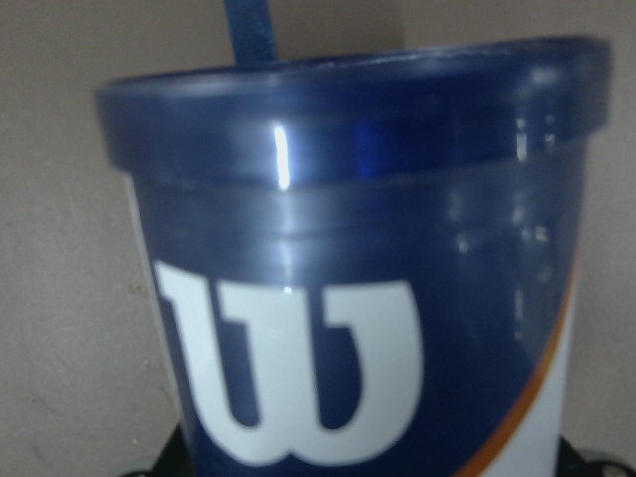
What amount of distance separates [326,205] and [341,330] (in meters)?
0.03

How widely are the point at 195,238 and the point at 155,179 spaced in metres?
0.02

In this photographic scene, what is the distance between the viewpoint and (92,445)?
152 millimetres

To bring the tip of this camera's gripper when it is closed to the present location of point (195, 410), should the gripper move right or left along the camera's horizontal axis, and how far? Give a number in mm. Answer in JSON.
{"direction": "left", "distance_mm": 48}

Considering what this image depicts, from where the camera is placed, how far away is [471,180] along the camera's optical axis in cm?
11.2

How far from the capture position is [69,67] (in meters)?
0.11

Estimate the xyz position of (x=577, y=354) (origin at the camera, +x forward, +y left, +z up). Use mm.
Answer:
(147, -83, -37)

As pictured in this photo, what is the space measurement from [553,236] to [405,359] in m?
0.06

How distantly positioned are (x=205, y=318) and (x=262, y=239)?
26 millimetres

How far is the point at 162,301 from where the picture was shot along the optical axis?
4.93 inches

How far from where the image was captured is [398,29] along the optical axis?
0.11 metres

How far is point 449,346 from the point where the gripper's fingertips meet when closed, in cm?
5.9

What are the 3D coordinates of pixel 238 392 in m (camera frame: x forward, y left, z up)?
(0.112, 0.020, -0.037)

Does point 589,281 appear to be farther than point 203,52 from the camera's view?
Yes

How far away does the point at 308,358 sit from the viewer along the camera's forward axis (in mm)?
109

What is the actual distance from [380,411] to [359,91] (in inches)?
2.98

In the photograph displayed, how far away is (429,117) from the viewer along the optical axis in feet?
0.35

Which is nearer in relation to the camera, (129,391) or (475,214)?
(475,214)

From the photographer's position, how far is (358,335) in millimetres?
110

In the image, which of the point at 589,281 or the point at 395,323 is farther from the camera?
the point at 589,281

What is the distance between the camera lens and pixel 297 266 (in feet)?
0.35

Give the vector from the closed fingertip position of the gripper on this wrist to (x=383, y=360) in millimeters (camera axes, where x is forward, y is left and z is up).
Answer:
(-49, -3, 29)

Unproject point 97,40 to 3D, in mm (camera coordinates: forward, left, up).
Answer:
(108, 52, 47)
